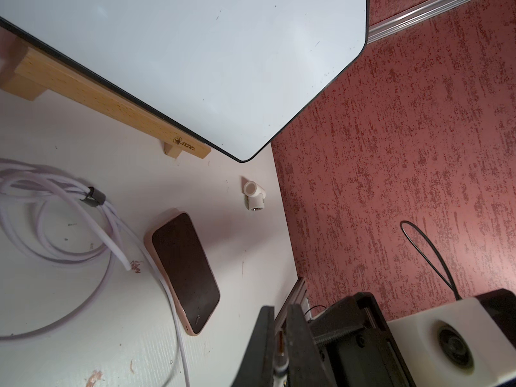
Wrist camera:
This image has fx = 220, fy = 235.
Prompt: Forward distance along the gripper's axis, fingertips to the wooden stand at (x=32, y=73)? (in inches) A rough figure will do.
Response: 4 inches

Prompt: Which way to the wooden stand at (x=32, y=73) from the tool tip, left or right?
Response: Left

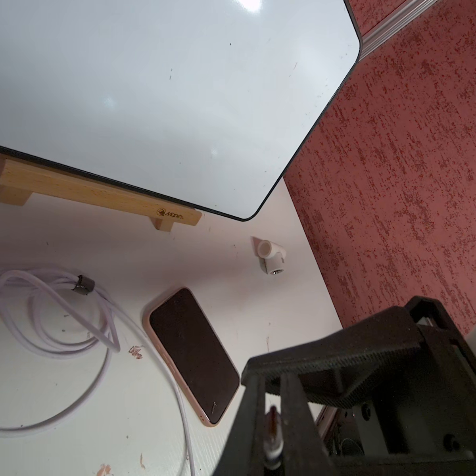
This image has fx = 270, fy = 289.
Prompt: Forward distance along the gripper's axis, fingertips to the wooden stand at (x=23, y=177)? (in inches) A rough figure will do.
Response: 6 inches

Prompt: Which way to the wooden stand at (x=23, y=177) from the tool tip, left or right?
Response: Left

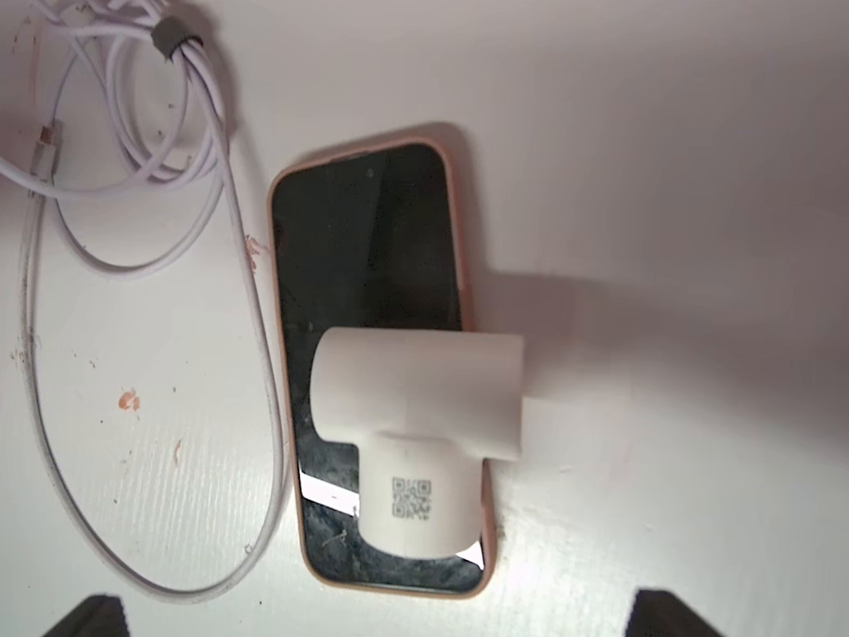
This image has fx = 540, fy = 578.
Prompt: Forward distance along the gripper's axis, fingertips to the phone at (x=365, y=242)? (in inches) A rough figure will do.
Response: 5 inches

